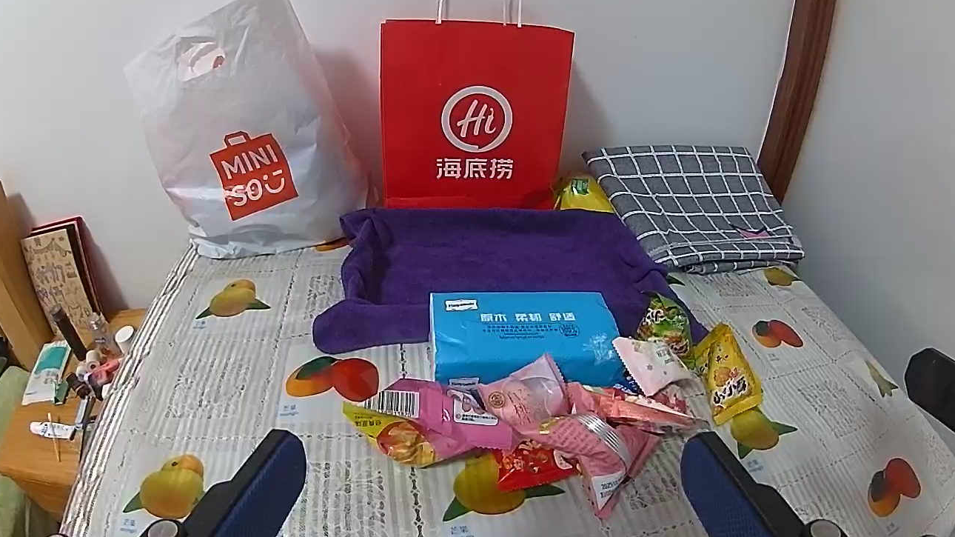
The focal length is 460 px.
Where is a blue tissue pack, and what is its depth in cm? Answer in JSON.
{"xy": [482, 334], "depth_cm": 34.9}
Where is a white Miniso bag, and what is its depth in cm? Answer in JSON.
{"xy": [247, 140], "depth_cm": 42.6}
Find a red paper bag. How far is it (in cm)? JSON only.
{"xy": [473, 97], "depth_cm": 49.0}
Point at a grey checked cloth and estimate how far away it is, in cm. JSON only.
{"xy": [699, 207], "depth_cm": 63.4}
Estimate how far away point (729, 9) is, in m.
0.548
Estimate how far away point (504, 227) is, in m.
0.586
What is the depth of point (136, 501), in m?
0.240
